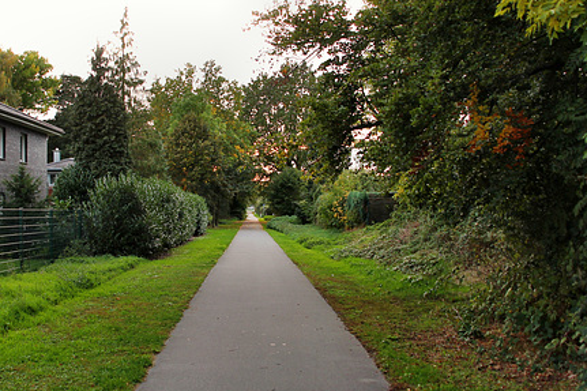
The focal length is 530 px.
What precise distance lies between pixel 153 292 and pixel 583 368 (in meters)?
7.70

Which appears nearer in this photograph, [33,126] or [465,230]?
[465,230]

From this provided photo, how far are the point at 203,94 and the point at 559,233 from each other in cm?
5147

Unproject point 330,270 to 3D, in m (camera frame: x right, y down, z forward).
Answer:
(0.99, 2.06, 14.69)

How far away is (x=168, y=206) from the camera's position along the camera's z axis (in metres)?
19.6

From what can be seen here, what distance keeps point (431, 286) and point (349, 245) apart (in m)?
8.86

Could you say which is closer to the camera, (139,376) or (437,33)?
(139,376)

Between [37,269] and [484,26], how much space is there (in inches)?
431

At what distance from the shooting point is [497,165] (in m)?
6.13

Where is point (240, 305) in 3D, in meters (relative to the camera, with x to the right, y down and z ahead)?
(-0.96, 1.97, 9.39)

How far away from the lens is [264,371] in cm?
561

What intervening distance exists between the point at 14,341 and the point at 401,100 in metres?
5.71

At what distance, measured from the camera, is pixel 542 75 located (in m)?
6.82

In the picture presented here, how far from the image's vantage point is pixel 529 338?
618 centimetres

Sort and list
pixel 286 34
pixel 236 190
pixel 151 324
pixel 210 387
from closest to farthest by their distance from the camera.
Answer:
pixel 210 387
pixel 151 324
pixel 286 34
pixel 236 190

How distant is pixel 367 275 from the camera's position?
1329 centimetres

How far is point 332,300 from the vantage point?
393 inches

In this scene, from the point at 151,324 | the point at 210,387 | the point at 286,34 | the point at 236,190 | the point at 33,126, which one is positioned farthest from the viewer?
the point at 236,190

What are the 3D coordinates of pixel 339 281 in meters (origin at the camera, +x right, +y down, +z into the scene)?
(1.07, 2.02, 12.57)

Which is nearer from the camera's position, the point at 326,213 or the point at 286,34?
the point at 286,34

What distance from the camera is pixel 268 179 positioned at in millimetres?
52896

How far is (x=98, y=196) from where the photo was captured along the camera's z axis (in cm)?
1612

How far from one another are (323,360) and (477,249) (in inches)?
129
